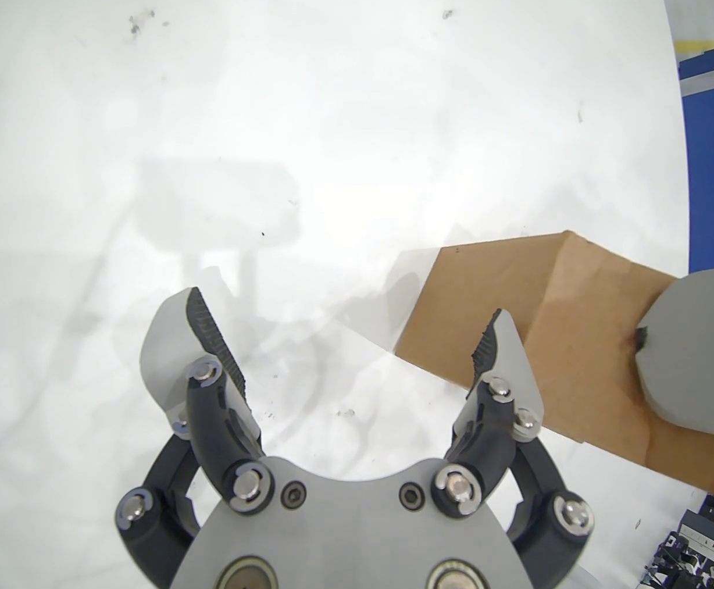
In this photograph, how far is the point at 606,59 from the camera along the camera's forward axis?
25.1 cm

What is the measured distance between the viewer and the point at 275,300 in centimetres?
14.7

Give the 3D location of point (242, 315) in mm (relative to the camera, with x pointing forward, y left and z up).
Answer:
(140, 59, -11)

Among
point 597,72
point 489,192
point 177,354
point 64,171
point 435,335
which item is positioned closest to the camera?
point 177,354

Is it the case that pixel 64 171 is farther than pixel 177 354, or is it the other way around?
pixel 64 171

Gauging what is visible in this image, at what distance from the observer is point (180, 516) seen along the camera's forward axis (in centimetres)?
6.4

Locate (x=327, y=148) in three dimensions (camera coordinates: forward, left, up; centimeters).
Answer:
(14.8, 1.6, 7.8)

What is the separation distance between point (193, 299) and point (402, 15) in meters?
0.194

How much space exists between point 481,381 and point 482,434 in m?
0.022

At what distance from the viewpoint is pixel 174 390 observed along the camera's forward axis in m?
0.072

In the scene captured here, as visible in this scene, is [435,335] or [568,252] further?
[435,335]

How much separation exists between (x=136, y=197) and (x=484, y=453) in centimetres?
15.7

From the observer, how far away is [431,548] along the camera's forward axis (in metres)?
0.050

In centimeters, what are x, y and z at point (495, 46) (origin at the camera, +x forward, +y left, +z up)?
(18.9, -9.7, 17.4)

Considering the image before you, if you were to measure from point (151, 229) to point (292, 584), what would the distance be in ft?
0.443

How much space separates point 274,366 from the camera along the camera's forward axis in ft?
0.496

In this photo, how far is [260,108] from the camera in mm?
132

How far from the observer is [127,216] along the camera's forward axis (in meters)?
0.114

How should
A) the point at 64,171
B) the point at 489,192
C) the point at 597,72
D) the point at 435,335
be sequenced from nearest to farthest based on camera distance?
the point at 64,171, the point at 435,335, the point at 489,192, the point at 597,72

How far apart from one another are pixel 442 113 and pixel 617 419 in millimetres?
189

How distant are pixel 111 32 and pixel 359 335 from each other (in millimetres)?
182

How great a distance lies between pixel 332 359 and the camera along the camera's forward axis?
166 mm
